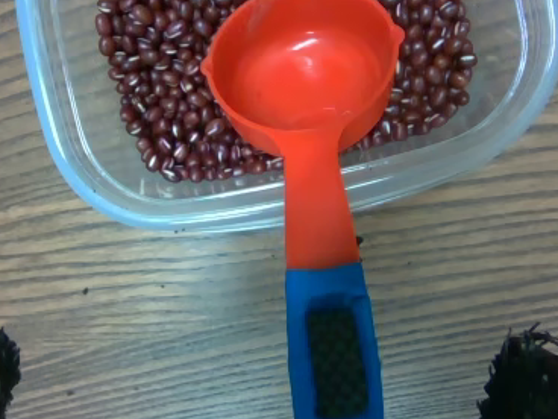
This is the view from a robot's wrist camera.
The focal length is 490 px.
Question: Determine whether the gripper is lined up with the scoop at (300,61) to a tolerance of 2 centimeters. True or false?
Answer: False.

Question: How far forward must the end effector still travel before its fingertips draw level with the scoop at (300,61)? A rough figure will do.
Answer: 12 centimeters.

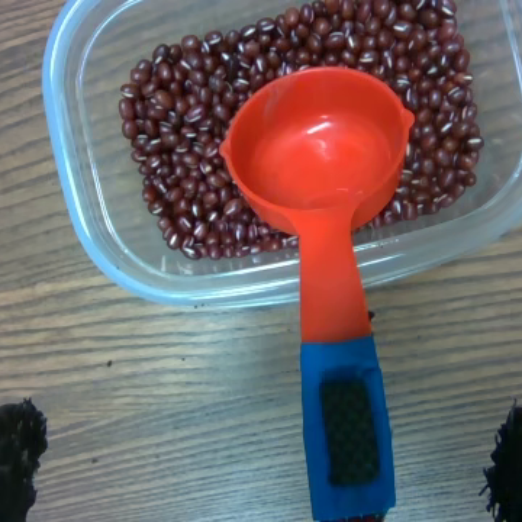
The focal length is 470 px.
Question: How far forward must the end effector still travel before its fingertips draw level with the scoop at (315,144)? A rough figure will do.
Answer: 12 centimeters.

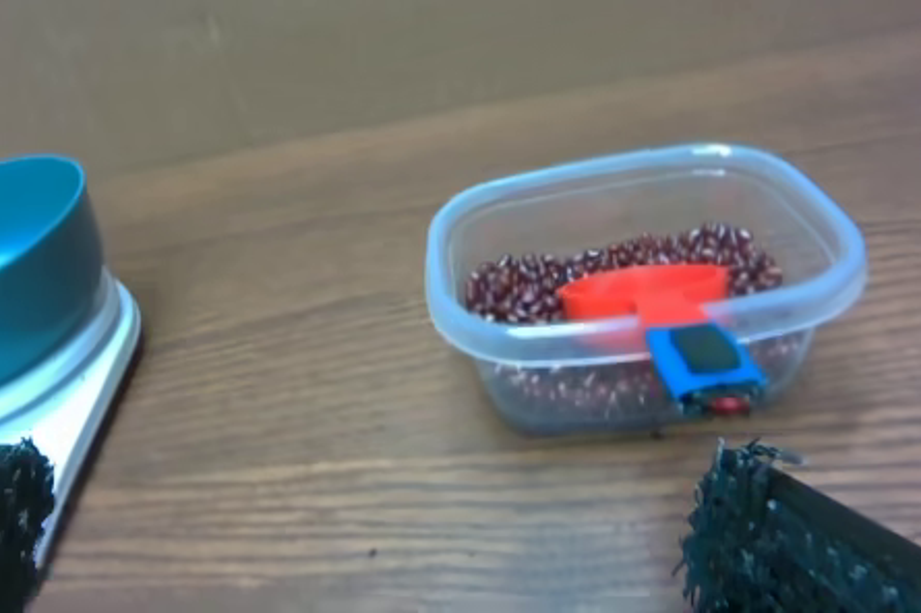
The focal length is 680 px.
Question: How far forward must the end effector still travel before its fingertips draw level with the white scale at (50,404)? A rough figure will do.
Answer: 20 centimeters.

